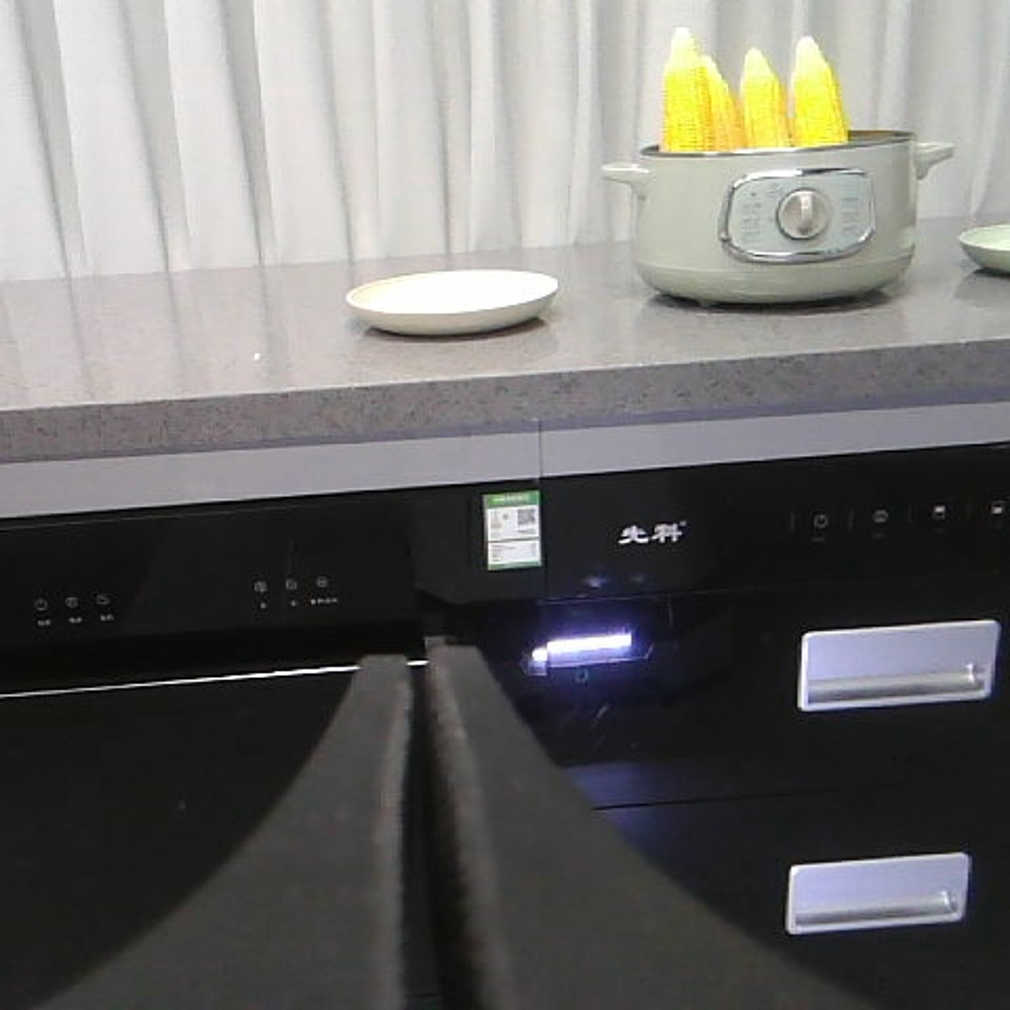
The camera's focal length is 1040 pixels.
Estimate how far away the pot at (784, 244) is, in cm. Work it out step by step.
True span ~ 12.4 cm
Endpoints: (776, 150), (789, 301)
Apparent span = sqrt((789 - 776)**2 + (301 - 150)**2) = 152 px
Distance from the camera = focal length * true span / apparent span = 1040 * 12.4 / 152 = 84.8 cm
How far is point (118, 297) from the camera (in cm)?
121.2
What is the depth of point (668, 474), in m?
0.819
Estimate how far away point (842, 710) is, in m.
0.895
